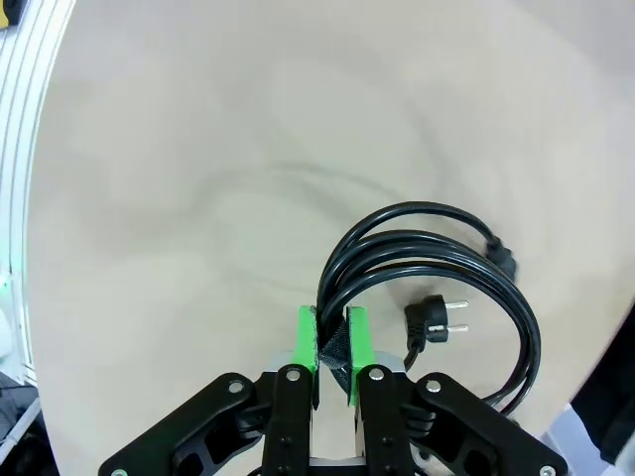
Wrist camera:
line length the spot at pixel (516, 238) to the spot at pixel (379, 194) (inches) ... 4.5
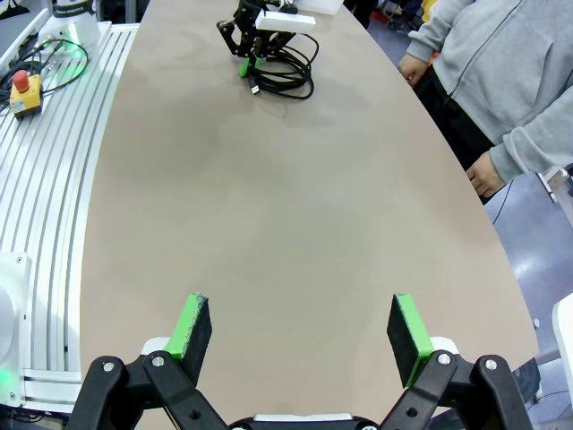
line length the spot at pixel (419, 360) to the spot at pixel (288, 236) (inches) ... 11.1
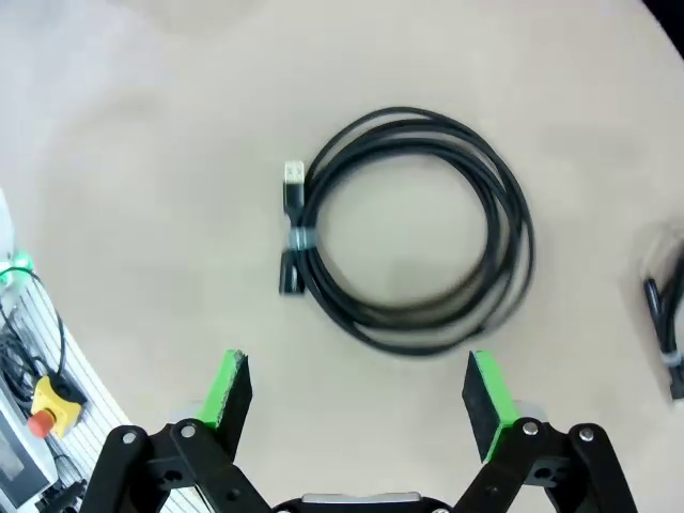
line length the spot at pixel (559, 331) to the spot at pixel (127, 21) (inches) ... 17.1
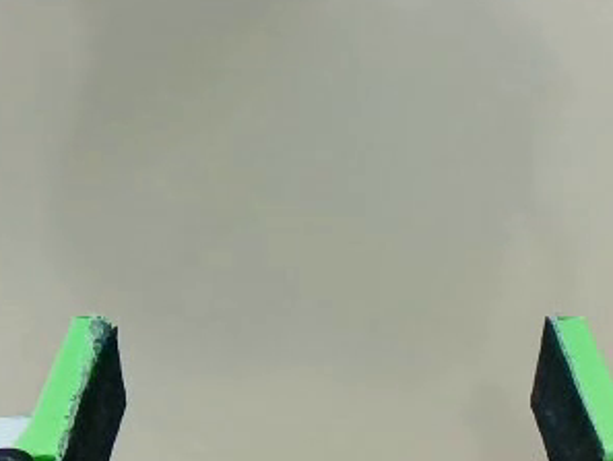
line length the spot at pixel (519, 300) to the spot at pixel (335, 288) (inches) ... 3.1
